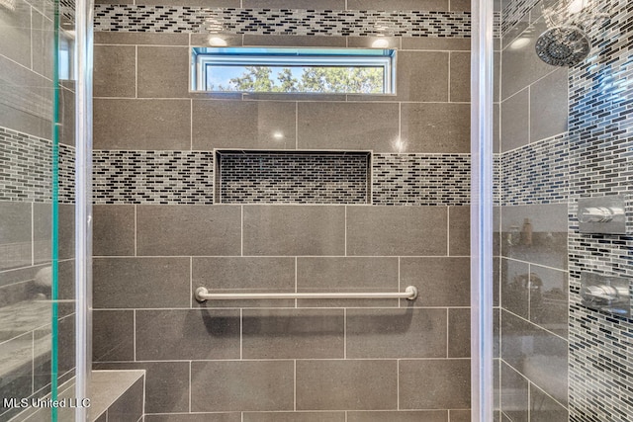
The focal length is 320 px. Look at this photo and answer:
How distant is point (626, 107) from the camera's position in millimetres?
813

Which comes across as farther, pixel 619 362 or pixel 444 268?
pixel 444 268

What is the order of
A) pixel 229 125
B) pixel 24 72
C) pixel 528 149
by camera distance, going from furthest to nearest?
pixel 229 125 > pixel 528 149 > pixel 24 72

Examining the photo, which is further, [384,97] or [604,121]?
[384,97]

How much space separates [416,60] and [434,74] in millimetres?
98

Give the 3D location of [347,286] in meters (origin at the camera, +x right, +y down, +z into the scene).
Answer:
(0.13, 0.33, 1.37)

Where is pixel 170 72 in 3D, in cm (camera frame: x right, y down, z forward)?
(-62, -59, 133)

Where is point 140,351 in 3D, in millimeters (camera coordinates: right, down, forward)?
(-747, 598, 1343)

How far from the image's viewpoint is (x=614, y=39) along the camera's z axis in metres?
0.83

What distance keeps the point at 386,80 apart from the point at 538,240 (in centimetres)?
88

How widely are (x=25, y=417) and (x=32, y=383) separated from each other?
8 centimetres

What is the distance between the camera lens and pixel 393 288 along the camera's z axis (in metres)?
1.37

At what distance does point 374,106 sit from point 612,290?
1001 mm

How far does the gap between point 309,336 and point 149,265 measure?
746mm

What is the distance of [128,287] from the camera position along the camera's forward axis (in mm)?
1337

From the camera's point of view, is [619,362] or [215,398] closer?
[619,362]

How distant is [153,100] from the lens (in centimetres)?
133

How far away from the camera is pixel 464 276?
1.38 meters

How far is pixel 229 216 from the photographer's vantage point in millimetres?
1349

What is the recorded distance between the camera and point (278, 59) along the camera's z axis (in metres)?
1.40

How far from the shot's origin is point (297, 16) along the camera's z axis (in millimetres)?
1363

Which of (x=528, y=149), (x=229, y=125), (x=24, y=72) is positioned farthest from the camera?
(x=229, y=125)

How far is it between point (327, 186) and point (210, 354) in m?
0.88
